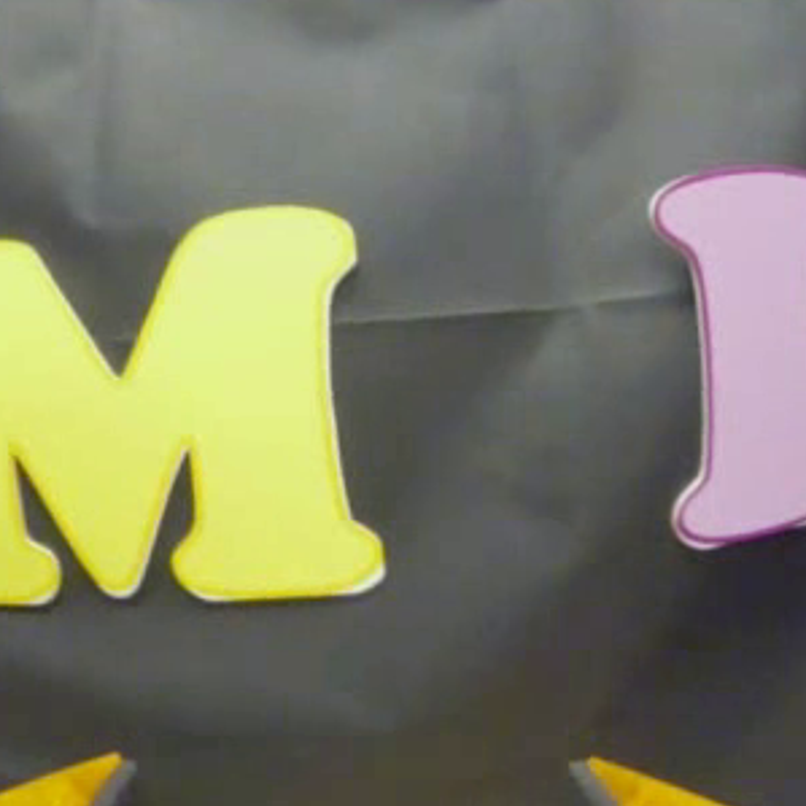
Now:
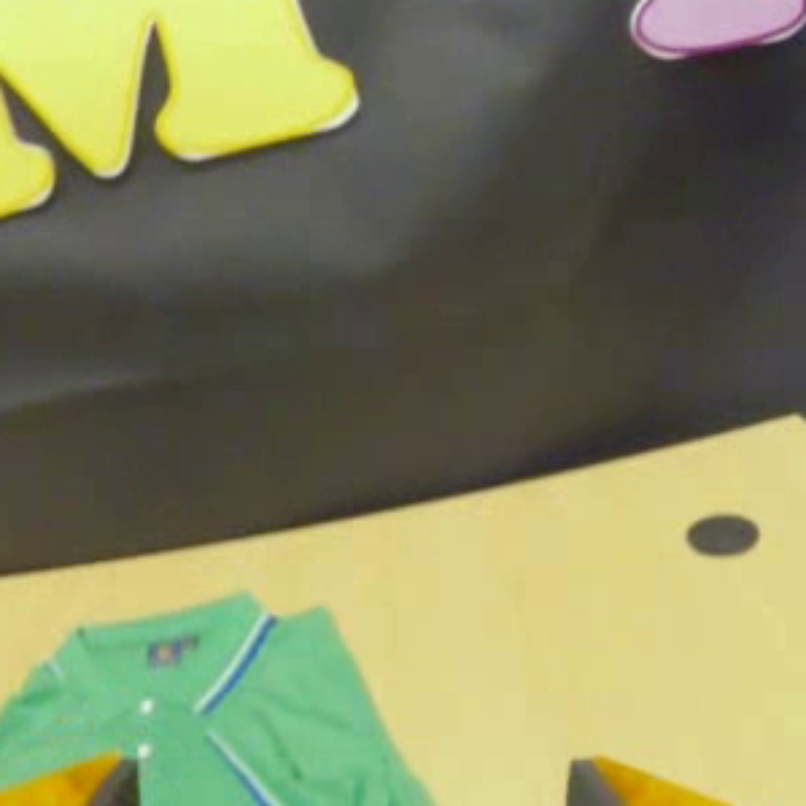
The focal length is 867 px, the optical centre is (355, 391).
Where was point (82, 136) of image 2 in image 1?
[94, 547]
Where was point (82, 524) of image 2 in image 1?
out of view
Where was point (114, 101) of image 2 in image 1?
[133, 520]
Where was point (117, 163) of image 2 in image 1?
[127, 584]
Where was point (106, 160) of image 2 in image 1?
[116, 579]
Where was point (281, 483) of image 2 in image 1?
out of view
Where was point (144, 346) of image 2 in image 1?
[124, 759]
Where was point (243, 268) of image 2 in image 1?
[239, 707]
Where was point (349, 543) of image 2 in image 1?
out of view
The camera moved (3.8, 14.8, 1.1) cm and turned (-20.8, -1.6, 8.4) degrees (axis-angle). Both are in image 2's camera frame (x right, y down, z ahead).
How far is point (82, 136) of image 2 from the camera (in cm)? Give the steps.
Match in image 1: (94, 547)
Lens distortion: too large to triangulate
Estimated depth ≈ 61.2 cm
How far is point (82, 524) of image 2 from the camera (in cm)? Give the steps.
Match in image 1: out of view, so can't triangulate
Estimated depth ≈ 73.3 cm
